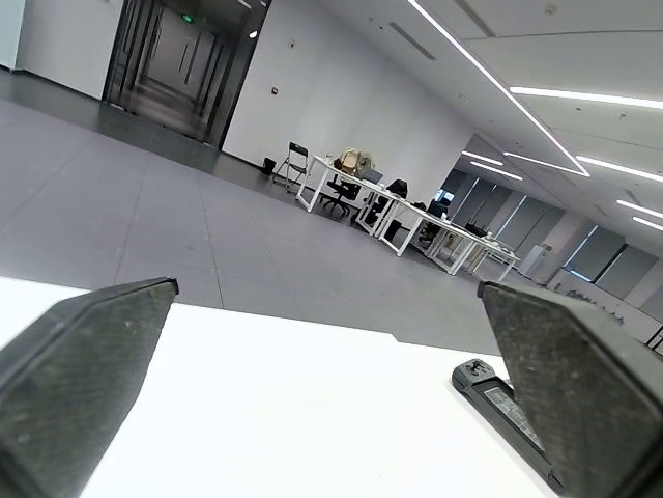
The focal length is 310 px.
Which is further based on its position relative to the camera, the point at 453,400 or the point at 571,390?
the point at 453,400

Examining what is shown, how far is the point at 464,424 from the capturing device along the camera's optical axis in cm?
42.2

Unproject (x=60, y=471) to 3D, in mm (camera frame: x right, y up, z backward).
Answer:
(-47, -35, -54)

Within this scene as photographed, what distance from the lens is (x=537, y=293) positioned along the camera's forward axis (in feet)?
0.24

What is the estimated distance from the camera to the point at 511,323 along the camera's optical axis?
0.08 meters

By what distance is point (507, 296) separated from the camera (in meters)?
0.08

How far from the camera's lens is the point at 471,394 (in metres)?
0.48

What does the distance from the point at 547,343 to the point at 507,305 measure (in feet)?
0.05

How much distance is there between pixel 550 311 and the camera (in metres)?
0.07

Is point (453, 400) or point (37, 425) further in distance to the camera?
point (453, 400)

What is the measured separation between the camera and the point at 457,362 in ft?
1.91

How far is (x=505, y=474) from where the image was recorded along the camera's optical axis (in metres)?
0.37

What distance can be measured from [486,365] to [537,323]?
547mm

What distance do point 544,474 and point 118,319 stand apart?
51.5cm

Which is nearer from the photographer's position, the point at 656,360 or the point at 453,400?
the point at 656,360

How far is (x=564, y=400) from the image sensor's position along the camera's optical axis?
0.206 ft

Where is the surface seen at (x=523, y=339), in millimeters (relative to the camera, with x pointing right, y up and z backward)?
(47, -17, -75)

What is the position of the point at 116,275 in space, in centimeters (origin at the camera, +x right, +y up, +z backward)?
(-105.7, -4.0, -156.9)

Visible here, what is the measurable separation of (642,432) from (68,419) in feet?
0.31
